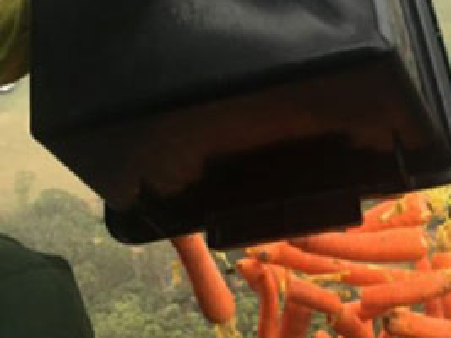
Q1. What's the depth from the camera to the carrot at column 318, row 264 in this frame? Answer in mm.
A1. 1307 millimetres

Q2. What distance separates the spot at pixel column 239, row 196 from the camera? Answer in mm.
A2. 719 millimetres

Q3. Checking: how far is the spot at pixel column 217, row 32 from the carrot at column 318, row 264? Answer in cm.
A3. 74.5 centimetres

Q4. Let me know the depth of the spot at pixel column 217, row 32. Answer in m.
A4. 0.617 metres

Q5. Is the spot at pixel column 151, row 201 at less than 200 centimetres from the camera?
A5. Yes

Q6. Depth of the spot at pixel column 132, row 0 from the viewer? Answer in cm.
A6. 63.3 centimetres

